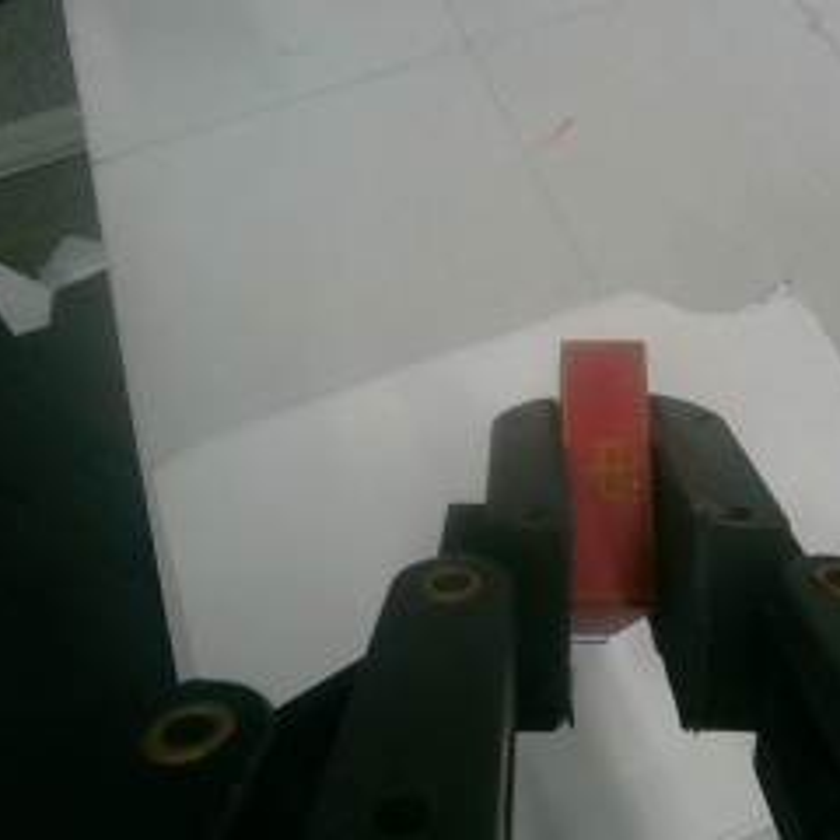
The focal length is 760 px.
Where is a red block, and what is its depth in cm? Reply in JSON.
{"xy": [603, 372], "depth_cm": 10.3}
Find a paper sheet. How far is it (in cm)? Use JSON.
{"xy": [302, 502], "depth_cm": 15.5}
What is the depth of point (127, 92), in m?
0.21
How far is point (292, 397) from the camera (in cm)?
16.7
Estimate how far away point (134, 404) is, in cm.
16.8
